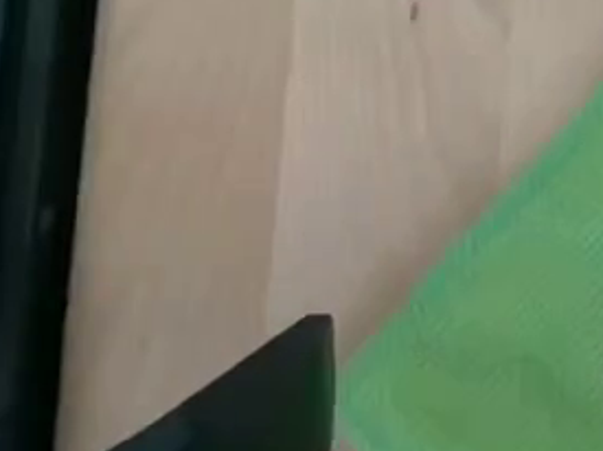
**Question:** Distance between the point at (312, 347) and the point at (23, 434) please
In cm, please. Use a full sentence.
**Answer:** The distance separating the point at (312, 347) and the point at (23, 434) is roughly 10.3 centimetres.

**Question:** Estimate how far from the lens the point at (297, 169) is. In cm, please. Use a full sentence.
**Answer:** The estimated depth of the point at (297, 169) from the camera is 15.8 centimetres.

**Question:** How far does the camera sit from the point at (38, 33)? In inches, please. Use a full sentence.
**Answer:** In this image, the depth of the point at (38, 33) is roughly 6.9 inches.

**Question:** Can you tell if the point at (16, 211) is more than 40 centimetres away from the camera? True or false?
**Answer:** False

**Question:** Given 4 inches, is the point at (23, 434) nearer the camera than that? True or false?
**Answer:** False

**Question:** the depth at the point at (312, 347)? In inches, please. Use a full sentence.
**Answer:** Measured from the camera, the point at (312, 347) is 3.7 inches away.

